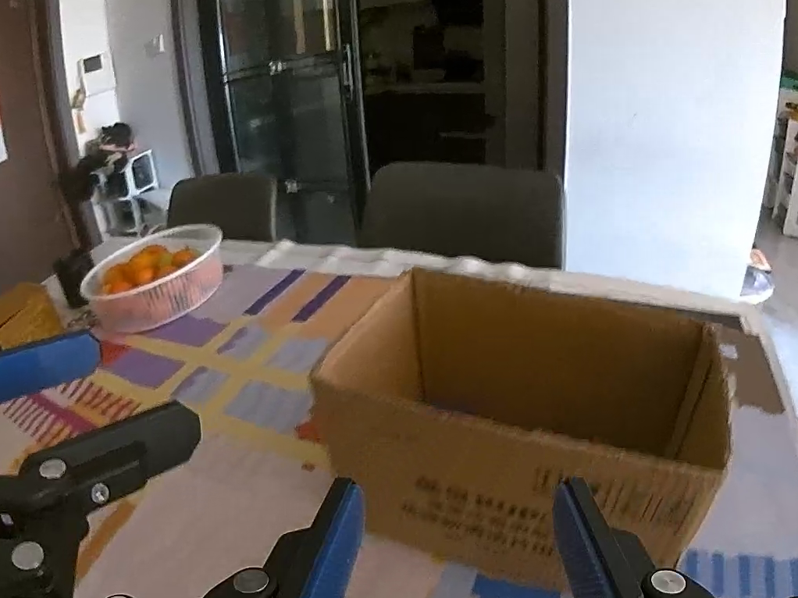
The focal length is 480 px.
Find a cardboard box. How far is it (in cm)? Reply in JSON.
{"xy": [466, 394], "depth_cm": 41.8}
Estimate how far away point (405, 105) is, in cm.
315.2
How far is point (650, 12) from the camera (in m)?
0.940
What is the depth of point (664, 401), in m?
0.345
